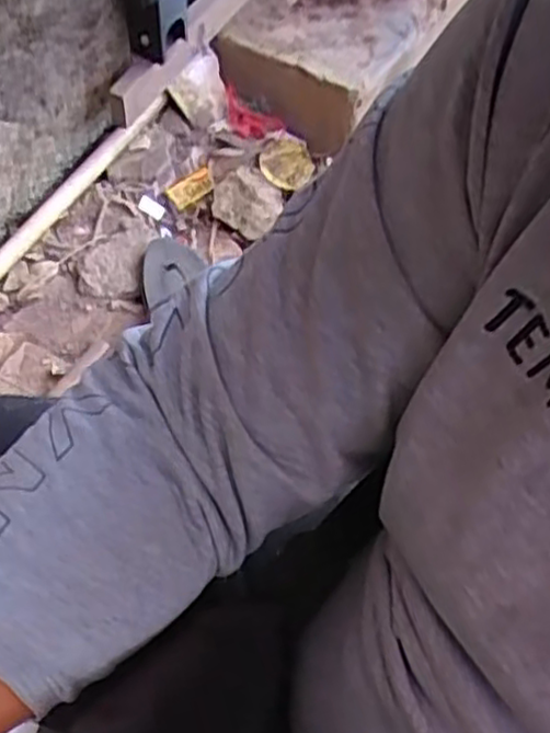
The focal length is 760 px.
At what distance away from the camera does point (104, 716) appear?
285 millimetres

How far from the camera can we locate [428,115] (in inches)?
10.82

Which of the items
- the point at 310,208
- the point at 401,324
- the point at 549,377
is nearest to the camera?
the point at 549,377

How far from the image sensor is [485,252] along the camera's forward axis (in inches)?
10.29

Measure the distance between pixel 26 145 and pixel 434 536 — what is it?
0.89m

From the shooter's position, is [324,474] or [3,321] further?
[3,321]

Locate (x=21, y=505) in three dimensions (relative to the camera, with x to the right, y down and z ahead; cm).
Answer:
(-10.7, 5.8, 30.5)

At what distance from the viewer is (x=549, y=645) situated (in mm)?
243

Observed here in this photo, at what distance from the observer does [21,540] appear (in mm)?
300

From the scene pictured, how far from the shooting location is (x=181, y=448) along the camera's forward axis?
1.050 ft

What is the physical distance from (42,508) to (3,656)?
0.06m

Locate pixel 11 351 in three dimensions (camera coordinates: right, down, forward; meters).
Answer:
(-0.331, -0.018, 0.938)

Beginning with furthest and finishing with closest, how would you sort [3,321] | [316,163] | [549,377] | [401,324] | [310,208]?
[316,163], [3,321], [310,208], [401,324], [549,377]

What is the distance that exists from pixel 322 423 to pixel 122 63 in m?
0.98

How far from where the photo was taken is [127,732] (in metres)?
0.28

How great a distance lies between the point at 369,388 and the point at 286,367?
3.2cm

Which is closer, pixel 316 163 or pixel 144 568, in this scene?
pixel 144 568

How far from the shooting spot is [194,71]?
1211 millimetres

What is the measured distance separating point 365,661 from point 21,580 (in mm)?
149

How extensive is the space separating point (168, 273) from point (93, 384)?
69.3 centimetres

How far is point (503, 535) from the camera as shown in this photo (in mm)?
250

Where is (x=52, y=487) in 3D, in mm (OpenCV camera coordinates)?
(-95, 51, 309)
